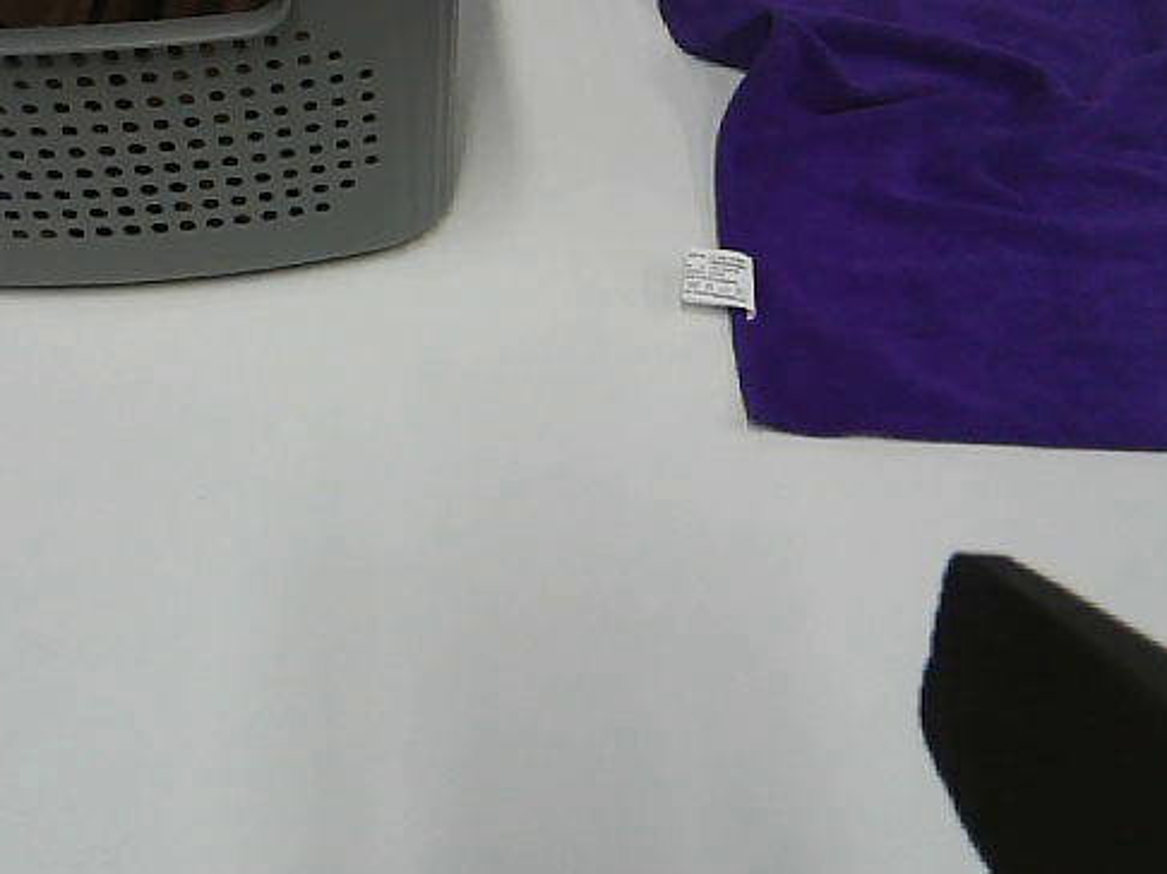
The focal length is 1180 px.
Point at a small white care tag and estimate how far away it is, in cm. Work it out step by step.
Pixel: (719, 274)
Endpoints: (683, 284), (752, 284)
Size in the image = 752 − 683 = 69 px
True size ≈ 2.7 cm
Depth = focal length × true size / size in the image = 1180 × 2.7 / 69 = 46.2 cm
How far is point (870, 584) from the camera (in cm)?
39.3
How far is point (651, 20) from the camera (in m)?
0.587
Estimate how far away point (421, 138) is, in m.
0.442
